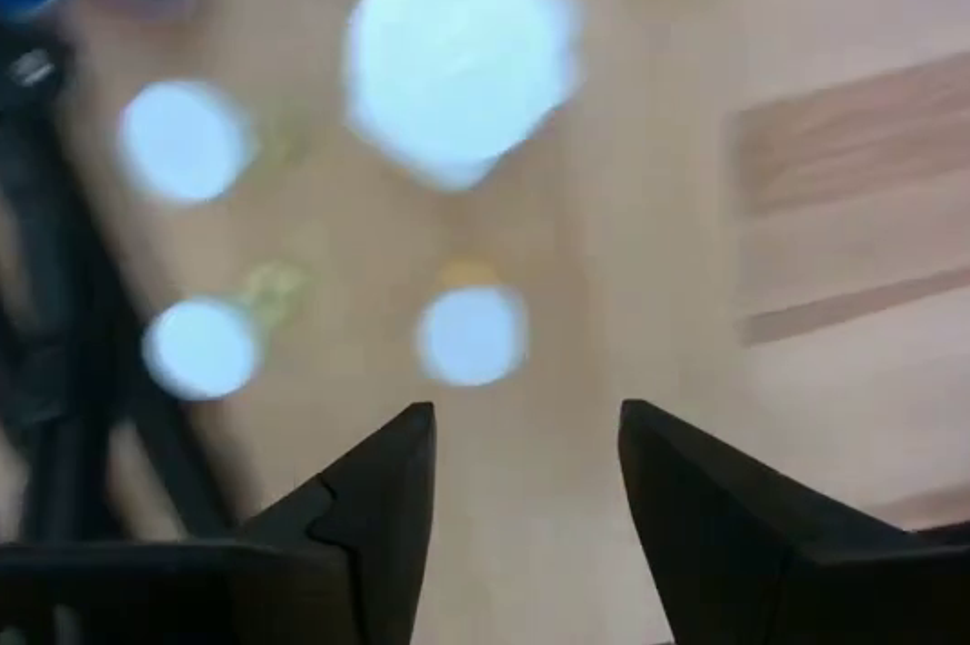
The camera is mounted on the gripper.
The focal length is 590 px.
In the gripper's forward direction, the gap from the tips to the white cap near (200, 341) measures 0.041 m.
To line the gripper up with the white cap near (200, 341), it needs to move 0.080 m left.
